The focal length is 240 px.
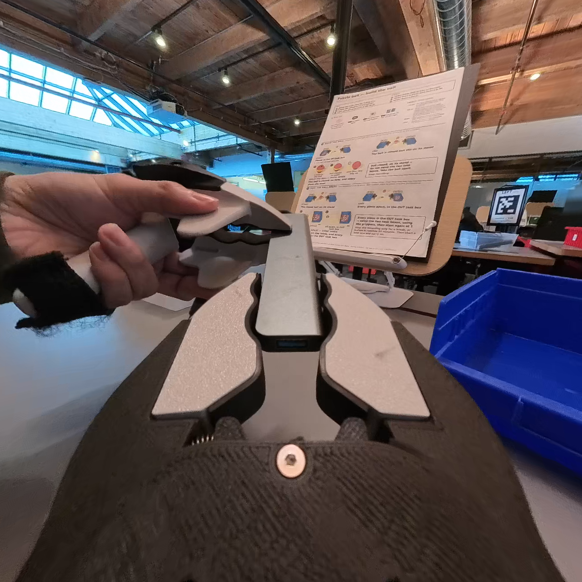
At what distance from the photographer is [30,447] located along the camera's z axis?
17.6 centimetres

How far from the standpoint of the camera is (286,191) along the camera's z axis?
6.991 ft

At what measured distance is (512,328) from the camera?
39.1 centimetres

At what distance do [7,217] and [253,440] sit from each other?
0.708 feet

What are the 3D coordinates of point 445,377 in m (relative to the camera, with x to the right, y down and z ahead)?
(0.046, 0.026, 0.072)

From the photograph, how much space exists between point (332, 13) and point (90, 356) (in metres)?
4.905

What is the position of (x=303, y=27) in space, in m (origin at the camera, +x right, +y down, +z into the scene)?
(0.187, -3.821, 3.536)

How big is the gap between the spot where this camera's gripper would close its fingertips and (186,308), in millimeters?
356

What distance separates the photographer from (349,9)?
0.779 m

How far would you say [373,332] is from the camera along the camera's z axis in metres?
0.088

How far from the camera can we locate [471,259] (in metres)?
1.480

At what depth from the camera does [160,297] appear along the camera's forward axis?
467 millimetres

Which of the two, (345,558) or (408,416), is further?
(408,416)

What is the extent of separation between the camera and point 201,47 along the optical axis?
12.889 feet

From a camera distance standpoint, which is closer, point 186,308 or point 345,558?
point 345,558

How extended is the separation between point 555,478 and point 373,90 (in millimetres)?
747

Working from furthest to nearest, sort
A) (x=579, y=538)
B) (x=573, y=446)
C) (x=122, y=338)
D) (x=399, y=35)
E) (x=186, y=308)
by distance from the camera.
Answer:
(x=399, y=35) → (x=186, y=308) → (x=122, y=338) → (x=573, y=446) → (x=579, y=538)

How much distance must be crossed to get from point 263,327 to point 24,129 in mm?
7095

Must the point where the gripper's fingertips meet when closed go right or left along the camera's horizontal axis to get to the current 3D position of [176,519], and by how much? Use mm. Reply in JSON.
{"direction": "left", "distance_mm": 20}

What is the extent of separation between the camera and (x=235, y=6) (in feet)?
10.550

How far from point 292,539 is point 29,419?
0.273m

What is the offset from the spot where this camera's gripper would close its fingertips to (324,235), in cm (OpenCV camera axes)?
(6.9, -10.7, 36.5)

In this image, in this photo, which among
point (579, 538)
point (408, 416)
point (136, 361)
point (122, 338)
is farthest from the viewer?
point (122, 338)

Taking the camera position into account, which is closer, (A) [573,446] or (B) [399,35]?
(A) [573,446]

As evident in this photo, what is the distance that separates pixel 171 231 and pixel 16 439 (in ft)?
0.634

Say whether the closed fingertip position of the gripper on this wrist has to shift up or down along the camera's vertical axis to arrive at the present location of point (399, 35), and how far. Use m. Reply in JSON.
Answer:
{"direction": "up", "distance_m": 2.892}

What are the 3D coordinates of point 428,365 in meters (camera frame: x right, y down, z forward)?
(0.043, 0.023, 0.076)
